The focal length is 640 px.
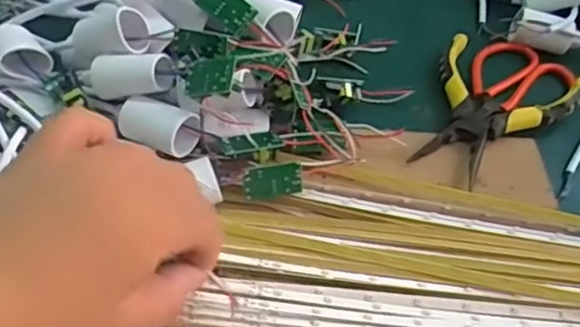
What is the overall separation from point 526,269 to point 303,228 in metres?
0.123

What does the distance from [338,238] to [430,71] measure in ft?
0.623

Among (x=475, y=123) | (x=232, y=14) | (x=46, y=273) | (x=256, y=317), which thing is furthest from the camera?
(x=475, y=123)

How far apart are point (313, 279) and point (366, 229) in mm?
56

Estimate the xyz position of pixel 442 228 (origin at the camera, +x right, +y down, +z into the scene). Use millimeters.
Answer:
(90, 38, 379)

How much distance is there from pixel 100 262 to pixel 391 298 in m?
0.159

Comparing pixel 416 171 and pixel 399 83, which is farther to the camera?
pixel 399 83

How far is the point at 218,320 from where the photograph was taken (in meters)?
0.297

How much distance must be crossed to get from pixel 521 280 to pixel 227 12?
0.754 feet

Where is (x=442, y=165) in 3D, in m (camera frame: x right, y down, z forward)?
(0.102, 0.001, 0.428)

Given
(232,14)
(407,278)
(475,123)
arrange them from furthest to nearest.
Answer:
1. (475,123)
2. (232,14)
3. (407,278)

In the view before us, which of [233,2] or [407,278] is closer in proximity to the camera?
[407,278]

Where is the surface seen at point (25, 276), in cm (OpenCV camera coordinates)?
(-8.7, 3.7, 20.7)

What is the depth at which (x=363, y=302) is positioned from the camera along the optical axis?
0.319 m

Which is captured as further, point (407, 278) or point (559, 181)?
point (559, 181)

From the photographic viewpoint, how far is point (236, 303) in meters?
0.300

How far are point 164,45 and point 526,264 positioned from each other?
249 millimetres

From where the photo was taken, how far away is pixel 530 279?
344 mm

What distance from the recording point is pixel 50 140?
259 millimetres

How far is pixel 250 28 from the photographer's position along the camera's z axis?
0.395m

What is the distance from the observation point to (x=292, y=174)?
0.380 m

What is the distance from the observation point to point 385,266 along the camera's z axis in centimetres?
34.0

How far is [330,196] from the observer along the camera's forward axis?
39.3 cm
